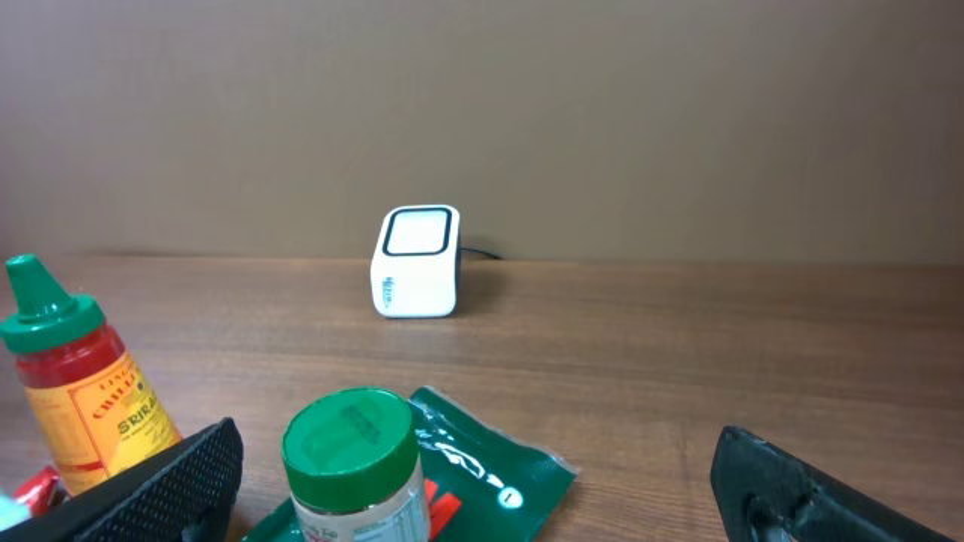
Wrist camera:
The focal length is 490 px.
[request] If the white barcode scanner at <416, 249> and the jar at <350, 444> swapped places, would the white barcode scanner at <416, 249> end up farther from the camera than it is now?
[reply] No
[request] Working up from the photo's lower edge, would the white barcode scanner at <416, 249> be met later than the jar at <350, 444>?
[reply] Yes
[request] With focus locked on the white barcode scanner at <416, 249>, does the jar at <350, 444> sit behind the focus or in front of the focus?
[reply] In front of the focus
[request] If the gripper moved sideways into the jar at <350, 444>, which side of the gripper, right or left, would lead into the contact, as the camera sees it?
[reply] Left
[request] On the horizontal interval spanning the centers of the white barcode scanner at <416, 249> and the bottle at <101, 416>, which end, left or right, is the white barcode scanner at <416, 249> at?
[reply] Right
[request] In a horizontally flipped copy of this photo, which side would the bottle at <101, 416> be on compared with the white barcode scanner at <416, 249>, left or right?
[reply] Right
